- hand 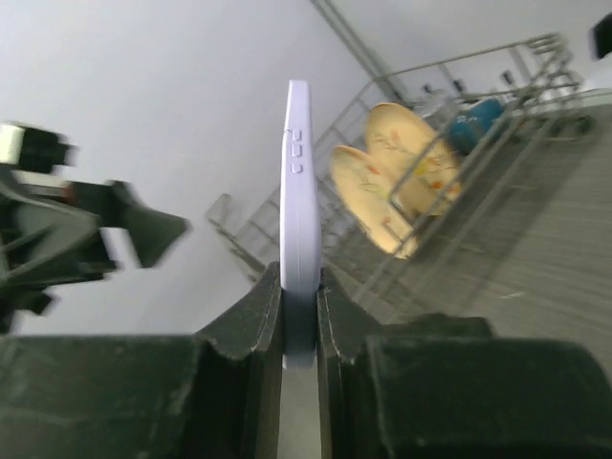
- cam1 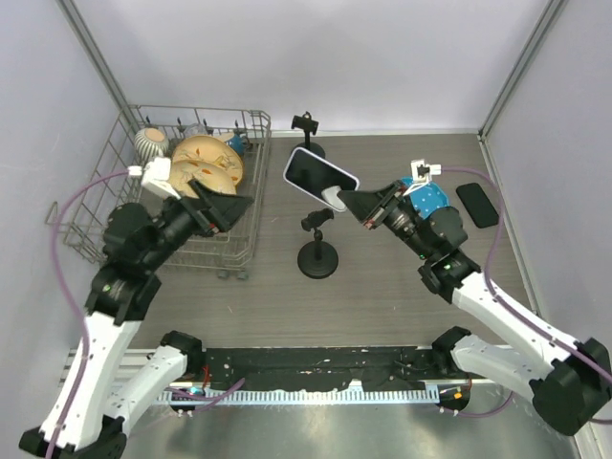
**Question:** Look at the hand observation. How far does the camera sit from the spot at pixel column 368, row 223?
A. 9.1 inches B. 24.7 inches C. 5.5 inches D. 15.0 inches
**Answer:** B

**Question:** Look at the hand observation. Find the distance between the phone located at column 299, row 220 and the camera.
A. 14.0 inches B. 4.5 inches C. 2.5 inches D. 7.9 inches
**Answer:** B

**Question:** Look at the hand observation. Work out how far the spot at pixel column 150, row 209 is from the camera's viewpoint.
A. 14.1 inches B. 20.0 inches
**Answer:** A

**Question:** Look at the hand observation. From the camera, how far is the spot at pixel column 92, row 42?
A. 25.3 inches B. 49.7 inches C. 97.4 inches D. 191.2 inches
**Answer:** A

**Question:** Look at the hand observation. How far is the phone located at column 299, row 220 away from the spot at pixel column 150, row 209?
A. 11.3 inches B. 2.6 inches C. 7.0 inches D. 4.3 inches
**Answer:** A

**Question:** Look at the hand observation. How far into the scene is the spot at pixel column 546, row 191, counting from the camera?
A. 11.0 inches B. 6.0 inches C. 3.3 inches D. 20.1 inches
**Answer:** D

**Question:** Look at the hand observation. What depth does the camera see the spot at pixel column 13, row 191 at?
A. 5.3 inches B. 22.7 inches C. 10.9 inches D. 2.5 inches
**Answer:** C

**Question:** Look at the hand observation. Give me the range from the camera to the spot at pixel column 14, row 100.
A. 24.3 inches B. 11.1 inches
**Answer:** A

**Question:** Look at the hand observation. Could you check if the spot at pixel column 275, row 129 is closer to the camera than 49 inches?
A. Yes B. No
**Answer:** A

